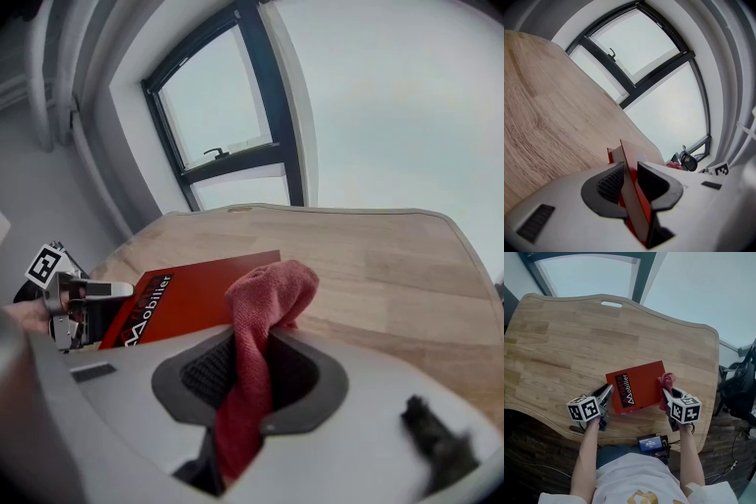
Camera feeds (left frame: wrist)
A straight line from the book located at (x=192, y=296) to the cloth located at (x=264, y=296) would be 11.3 cm long.
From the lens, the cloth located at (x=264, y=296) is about 9.6 cm away.
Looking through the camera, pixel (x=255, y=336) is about 8.8 cm away.
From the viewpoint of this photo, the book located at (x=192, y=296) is 17.1 cm away.
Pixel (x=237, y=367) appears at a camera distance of 8.3 cm.
